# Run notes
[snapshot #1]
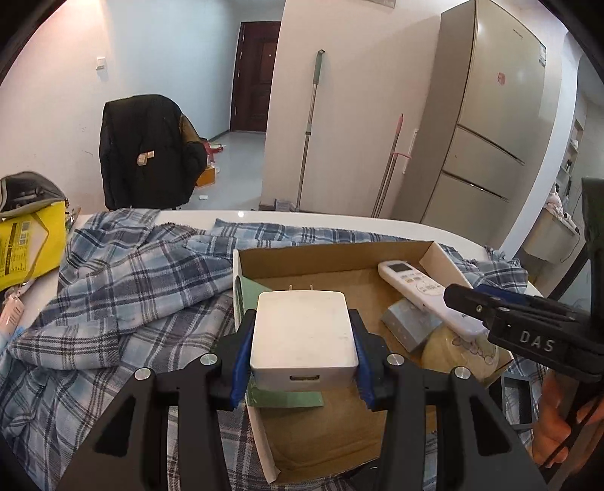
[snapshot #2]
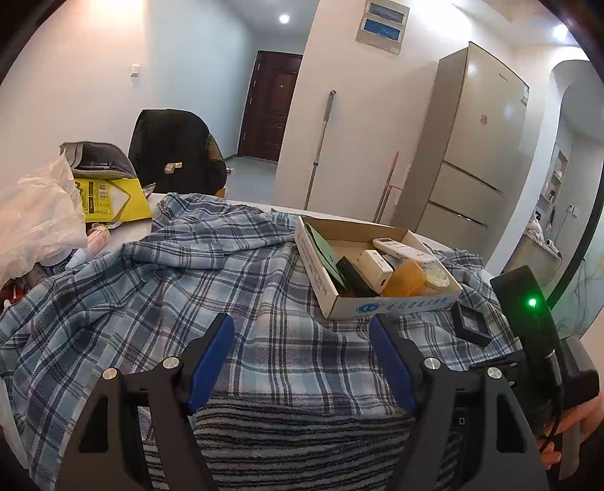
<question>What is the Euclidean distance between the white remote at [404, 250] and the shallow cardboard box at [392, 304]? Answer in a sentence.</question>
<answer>They're about 12.3 centimetres apart.</answer>
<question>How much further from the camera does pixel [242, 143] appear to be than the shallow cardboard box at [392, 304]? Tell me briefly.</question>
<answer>Around 365.9 centimetres deeper.</answer>
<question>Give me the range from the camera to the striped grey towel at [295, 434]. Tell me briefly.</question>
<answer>12.8 centimetres, roughly.</answer>
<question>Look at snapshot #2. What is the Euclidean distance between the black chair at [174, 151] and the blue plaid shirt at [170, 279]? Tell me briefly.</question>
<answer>About 121.5 centimetres, straight-line.</answer>
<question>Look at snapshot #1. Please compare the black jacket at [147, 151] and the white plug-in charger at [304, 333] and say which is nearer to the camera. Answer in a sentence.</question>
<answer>It's the white plug-in charger.</answer>
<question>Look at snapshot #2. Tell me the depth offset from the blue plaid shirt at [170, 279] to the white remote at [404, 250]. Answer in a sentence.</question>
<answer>The white remote at [404, 250] is 11.7 centimetres farther back.</answer>
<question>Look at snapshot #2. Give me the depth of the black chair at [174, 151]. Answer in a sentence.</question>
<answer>Its depth is about 109.5 centimetres.</answer>
